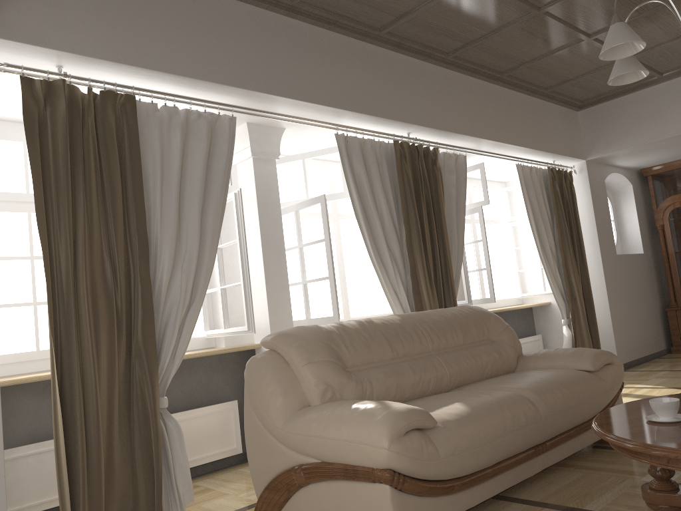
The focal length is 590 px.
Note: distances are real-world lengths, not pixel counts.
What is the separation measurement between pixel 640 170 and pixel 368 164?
15.6 feet

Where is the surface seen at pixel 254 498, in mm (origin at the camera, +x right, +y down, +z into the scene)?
(-469, 1321, 3214)

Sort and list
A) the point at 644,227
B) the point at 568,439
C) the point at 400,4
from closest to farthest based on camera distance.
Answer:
the point at 568,439 < the point at 400,4 < the point at 644,227

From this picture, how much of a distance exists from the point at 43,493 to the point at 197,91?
7.71 ft

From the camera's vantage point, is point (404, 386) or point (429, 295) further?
point (429, 295)

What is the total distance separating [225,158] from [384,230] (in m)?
1.41

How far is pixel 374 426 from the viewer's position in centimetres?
221

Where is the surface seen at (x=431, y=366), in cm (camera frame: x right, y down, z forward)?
(49, 60, 317)

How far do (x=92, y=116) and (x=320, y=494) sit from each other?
2081mm

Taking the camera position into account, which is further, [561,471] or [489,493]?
[561,471]

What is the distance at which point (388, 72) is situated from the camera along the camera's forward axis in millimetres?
4379

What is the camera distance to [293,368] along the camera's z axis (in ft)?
9.08

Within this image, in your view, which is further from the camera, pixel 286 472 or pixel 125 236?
pixel 125 236

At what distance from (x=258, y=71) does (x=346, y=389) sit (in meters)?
1.98

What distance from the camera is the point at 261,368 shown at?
282 centimetres

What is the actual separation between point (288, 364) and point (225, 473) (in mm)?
1425

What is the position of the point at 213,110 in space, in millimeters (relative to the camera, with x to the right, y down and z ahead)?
(-803, -916, 3719)

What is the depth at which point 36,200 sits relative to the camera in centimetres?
267

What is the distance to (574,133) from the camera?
252 inches

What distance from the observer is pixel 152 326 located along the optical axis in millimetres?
2972

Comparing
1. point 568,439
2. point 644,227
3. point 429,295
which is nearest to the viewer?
point 568,439

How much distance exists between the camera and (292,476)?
252cm

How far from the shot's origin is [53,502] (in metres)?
3.16
